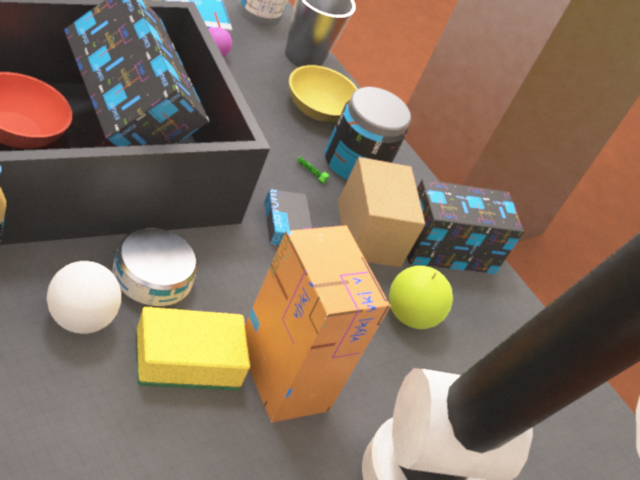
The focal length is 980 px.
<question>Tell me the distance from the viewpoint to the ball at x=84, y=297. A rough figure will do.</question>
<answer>912mm</answer>
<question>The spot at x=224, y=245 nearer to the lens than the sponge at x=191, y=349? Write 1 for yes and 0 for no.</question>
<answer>0</answer>
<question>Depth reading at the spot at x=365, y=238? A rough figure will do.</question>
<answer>1126mm</answer>
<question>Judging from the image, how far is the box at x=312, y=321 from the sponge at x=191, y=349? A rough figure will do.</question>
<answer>139mm</answer>
